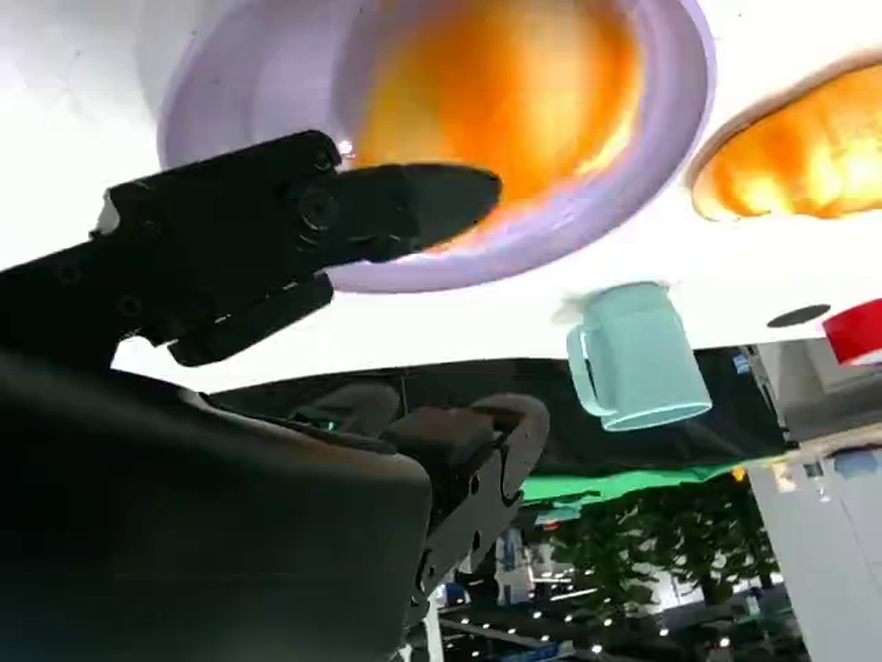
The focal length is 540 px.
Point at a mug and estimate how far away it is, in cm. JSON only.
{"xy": [638, 379], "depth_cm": 37.8}
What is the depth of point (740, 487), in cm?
370.8
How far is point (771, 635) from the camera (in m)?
3.972
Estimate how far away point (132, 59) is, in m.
0.161
